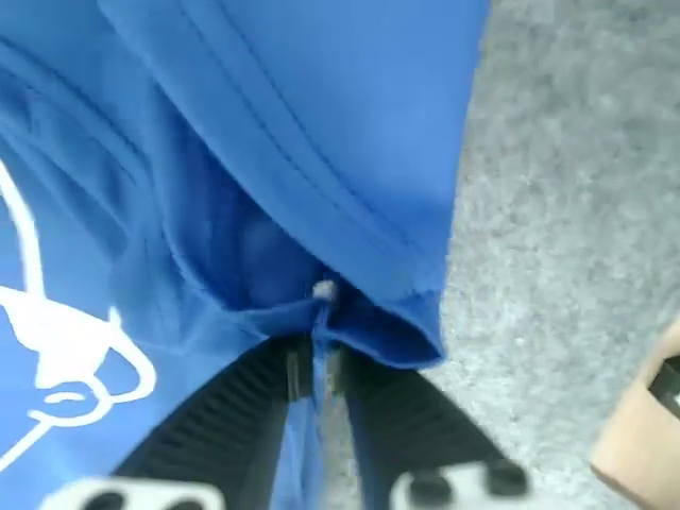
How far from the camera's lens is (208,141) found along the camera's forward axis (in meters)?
0.102

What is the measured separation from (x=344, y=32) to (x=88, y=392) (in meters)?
0.123

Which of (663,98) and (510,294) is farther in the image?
(510,294)

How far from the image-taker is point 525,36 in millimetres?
112

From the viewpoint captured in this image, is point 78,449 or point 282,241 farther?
point 78,449

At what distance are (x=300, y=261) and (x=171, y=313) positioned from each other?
38mm

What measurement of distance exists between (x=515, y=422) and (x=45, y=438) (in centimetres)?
15.5

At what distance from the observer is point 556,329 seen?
0.147m

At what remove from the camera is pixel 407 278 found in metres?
0.120

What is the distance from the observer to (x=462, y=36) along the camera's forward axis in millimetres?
101

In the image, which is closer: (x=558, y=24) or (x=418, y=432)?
(x=418, y=432)

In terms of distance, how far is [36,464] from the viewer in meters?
0.158

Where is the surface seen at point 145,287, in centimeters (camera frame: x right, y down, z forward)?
(-5.0, 0.8, 12.5)

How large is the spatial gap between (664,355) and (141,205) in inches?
6.37

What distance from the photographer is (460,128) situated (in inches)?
4.34

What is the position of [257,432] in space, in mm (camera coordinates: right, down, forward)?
(-15, 34, 92)

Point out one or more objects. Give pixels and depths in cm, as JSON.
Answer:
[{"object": "blue shirt", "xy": [267, 128], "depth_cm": 10.4}]

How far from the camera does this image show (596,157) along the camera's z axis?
123 millimetres
